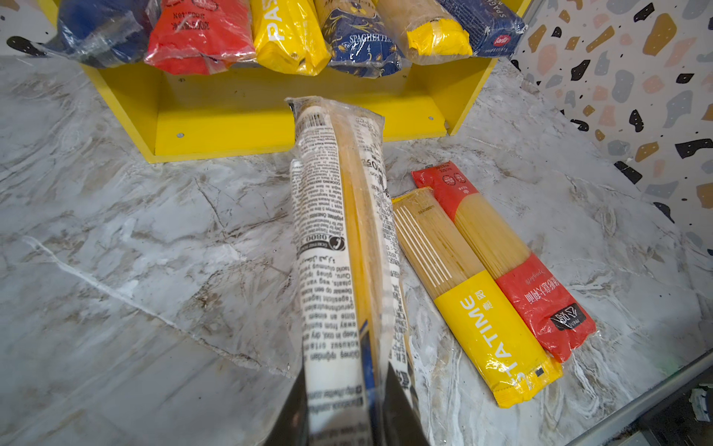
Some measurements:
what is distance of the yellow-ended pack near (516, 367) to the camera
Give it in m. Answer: 0.262 meters.
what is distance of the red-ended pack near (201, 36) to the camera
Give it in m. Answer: 0.211 meters.
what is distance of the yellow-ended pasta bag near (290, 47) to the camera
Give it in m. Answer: 0.239 meters.
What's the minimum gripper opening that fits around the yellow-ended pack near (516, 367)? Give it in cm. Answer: 7.5 centimeters.
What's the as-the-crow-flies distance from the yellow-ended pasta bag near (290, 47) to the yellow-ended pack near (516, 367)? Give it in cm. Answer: 37.8 centimeters.
